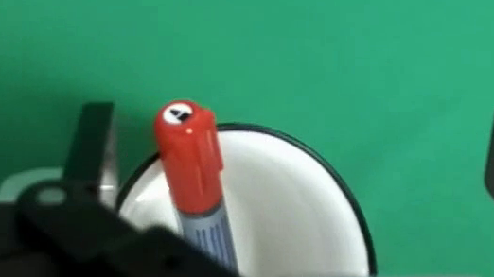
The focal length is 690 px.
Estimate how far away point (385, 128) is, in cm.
35.1
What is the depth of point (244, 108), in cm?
33.3
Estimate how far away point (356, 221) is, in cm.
24.4
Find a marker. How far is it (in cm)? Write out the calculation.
Pixel: (192, 167)
Endpoints: (170, 192), (221, 182)
Size in the image = √((221 − 170)² + (192 − 182)²) = 52 px
Physical size ≈ 1.7 cm
Depth = focal length × physical size / size in the image = 690 × 1.7 / 52 = 22.6 cm
